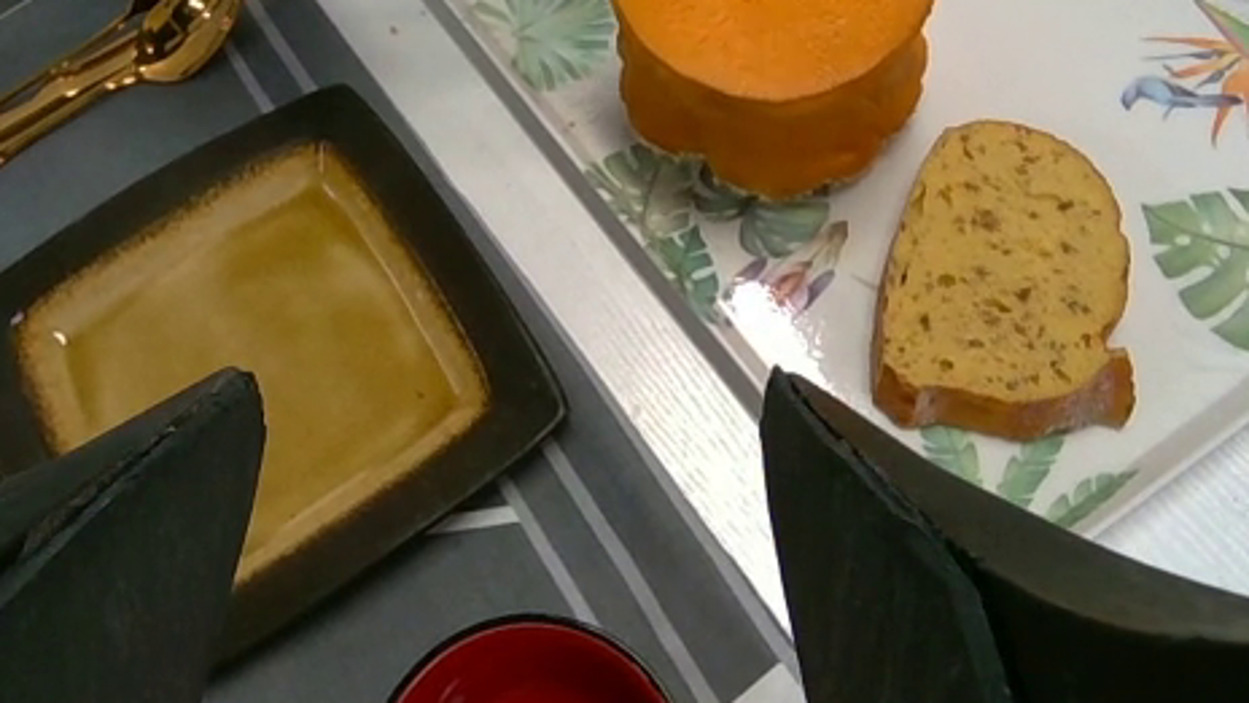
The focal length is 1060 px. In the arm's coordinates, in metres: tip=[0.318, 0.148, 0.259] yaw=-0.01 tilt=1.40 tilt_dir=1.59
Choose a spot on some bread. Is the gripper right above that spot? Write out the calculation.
Bread: at (1005, 276)
Going straight down, the gripper lands at: (603, 619)
Gap right in the image: about 0.140 m
Gap up in the image: about 0.124 m
Image right, in the arm's axes = (cos(yaw), sin(yaw)) = (cos(-0.01), sin(-0.01)) = (1.000, -0.010)
Image up, in the arm's axes = (-sin(yaw), cos(yaw)) = (0.010, 1.000)
Move = gap right * image right + gap up * image up = 0.140 * (1.000, -0.010) + 0.124 * (0.010, 1.000) = (0.141, 0.123) m
Target = tip + move = (0.318, 0.148) + (0.141, 0.123) = (0.459, 0.271) m
Length of the move = sqrt(0.141^2 + 0.123^2) = 0.187 m
Lined up (within 0.02 m)? 0.187 >= 0.02, so no
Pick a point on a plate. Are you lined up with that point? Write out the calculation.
Plate: at (294, 251)
Going straight down, the gripper lands at: (603, 619)
Gap right in the image: about -0.135 m
Gap up in the image: about 0.167 m
Image right, in the arm's axes = (cos(yaw), sin(yaw)) = (cos(-0.01), sin(-0.01)) = (1.000, -0.010)
Image up, in the arm's axes = (-sin(yaw), cos(yaw)) = (0.010, 1.000)
Move = gap right * image right + gap up * image up = -0.135 * (1.000, -0.010) + 0.167 * (0.010, 1.000) = (-0.133, 0.168) m
Target = tip + move = (0.318, 0.148) + (-0.133, 0.168) = (0.185, 0.316) m
Length of the move = sqrt((-0.133)^2 + 0.168^2) = 0.214 m
Lined up (within 0.02 m)? 0.214 >= 0.02, so no
